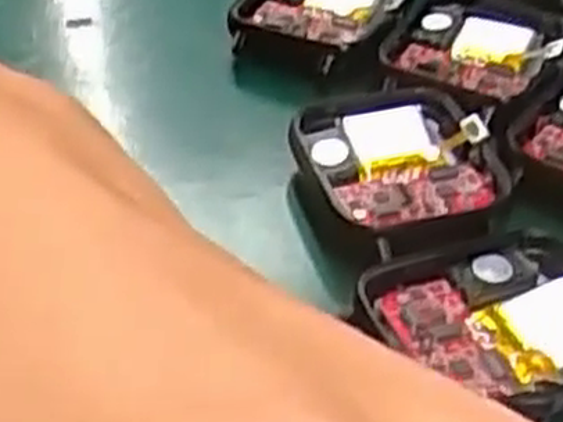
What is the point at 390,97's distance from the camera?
23.2cm

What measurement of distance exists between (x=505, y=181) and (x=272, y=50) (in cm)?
6.9

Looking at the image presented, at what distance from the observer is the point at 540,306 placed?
0.191 meters

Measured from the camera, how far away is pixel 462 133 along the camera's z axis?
223 mm

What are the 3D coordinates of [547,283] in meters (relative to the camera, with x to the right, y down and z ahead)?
(0.047, 0.013, 0.194)

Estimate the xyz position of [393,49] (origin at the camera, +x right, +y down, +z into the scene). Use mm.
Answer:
(26, -37, 251)

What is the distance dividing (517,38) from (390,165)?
57 mm

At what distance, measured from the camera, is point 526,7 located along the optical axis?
10.42 inches

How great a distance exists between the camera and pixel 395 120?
0.232 meters

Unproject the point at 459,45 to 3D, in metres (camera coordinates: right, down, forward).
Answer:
(0.042, -0.039, 0.256)

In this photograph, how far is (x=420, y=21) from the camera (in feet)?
0.846

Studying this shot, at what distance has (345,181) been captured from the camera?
216 millimetres

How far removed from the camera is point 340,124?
22.8 centimetres

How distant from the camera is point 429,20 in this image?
0.258m
